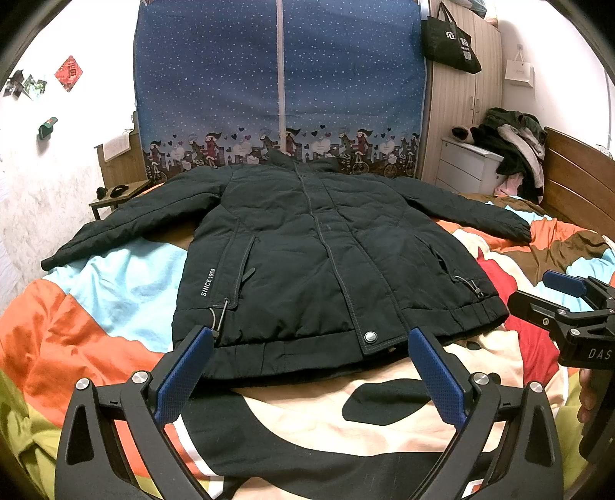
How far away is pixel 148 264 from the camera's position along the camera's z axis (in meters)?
0.355

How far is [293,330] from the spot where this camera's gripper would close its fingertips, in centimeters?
12.2

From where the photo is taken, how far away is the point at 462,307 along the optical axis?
0.287 metres

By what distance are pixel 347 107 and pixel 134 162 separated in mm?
1240

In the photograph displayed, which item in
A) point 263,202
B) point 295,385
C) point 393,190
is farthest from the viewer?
point 393,190

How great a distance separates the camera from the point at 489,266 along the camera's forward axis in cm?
39.2

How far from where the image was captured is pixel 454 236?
16.74 inches

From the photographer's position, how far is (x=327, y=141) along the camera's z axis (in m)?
1.030

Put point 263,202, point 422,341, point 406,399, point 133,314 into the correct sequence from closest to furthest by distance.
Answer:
point 422,341 < point 406,399 < point 133,314 < point 263,202

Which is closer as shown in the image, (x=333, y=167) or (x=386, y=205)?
(x=386, y=205)

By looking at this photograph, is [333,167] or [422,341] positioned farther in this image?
[333,167]

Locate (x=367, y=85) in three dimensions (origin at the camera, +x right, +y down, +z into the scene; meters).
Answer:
(0.283, -0.841, 0.892)

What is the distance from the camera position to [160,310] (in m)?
0.307

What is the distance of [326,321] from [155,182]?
1.283 m

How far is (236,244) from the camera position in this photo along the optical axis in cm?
37.8

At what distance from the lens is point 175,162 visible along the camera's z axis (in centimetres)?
100.3

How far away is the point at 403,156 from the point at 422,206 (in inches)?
31.47

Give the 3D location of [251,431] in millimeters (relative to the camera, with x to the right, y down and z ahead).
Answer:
(-54, 162, 173)

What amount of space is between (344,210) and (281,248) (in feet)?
0.663

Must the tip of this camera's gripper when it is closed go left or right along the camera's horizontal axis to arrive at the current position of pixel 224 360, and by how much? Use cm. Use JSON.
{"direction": "left", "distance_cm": 8.6}

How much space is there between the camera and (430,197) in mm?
581

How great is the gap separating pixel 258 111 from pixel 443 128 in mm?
1070

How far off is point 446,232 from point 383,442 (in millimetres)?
428

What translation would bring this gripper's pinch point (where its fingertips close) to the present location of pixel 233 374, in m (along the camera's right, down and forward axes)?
(-0.074, 0.079, 0.073)

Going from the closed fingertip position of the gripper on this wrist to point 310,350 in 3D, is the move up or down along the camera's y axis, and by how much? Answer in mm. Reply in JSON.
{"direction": "down", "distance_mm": 61}

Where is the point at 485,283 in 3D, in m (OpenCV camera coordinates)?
(0.293, 0.041, 0.310)

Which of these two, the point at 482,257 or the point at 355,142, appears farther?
the point at 355,142
